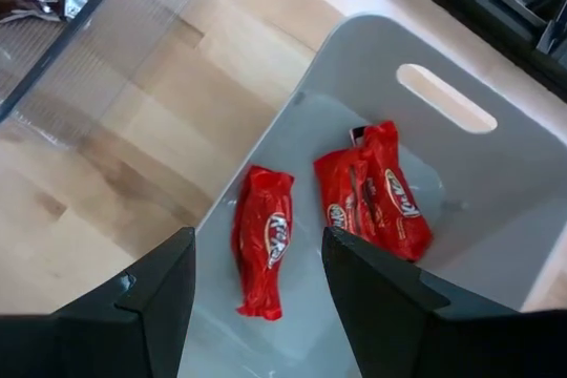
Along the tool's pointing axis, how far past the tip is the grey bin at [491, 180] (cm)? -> 8.2
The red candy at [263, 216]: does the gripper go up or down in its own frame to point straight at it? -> down
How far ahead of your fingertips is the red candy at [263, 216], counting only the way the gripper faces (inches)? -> 3.2
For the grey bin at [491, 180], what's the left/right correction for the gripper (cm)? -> right by 13.0
